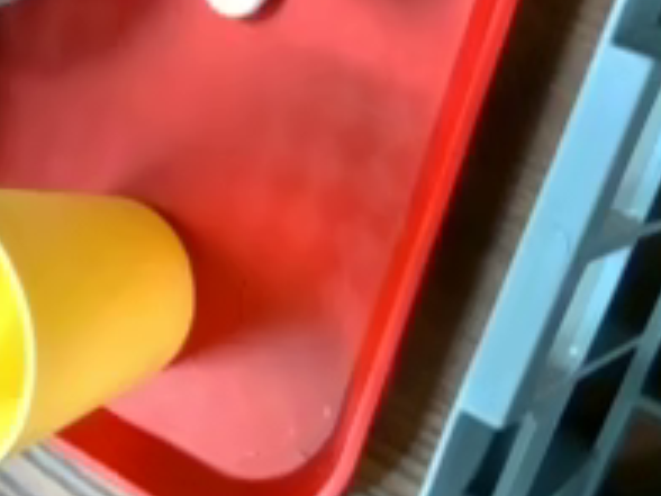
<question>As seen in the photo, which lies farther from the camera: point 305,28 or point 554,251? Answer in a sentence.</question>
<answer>My answer is point 305,28.</answer>
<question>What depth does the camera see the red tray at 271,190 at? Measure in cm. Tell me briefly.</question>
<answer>Estimated at 31.7 cm.</answer>
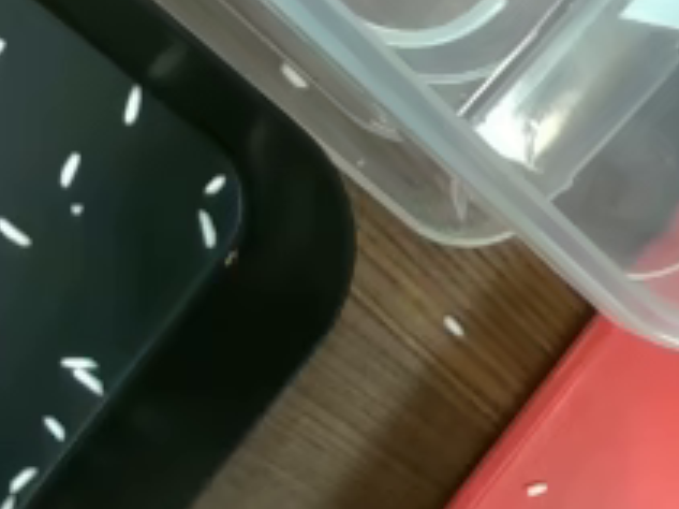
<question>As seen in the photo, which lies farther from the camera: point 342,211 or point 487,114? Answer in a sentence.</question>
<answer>My answer is point 487,114.</answer>
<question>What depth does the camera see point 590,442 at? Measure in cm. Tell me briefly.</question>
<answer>Estimated at 25.4 cm.</answer>
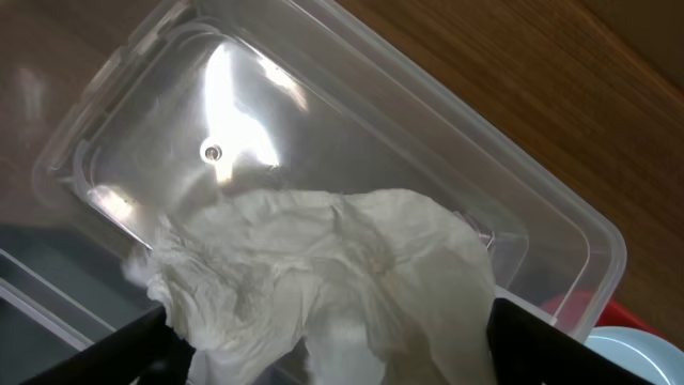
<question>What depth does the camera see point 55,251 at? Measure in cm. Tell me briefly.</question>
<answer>Estimated at 24.2 cm.</answer>
